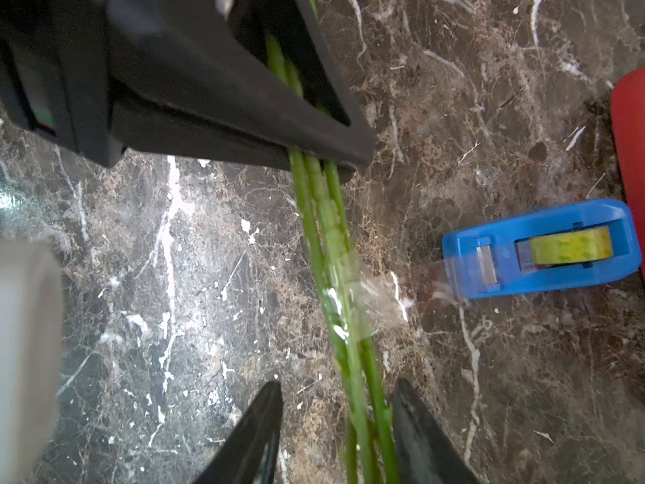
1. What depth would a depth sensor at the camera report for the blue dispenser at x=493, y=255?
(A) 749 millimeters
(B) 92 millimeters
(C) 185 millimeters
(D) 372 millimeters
(C) 185 millimeters
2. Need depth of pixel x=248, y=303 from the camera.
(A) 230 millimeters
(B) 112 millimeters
(A) 230 millimeters
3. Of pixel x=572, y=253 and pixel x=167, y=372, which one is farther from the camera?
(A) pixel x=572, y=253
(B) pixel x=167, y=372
(B) pixel x=167, y=372
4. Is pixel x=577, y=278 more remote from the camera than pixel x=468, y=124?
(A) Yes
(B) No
(B) No
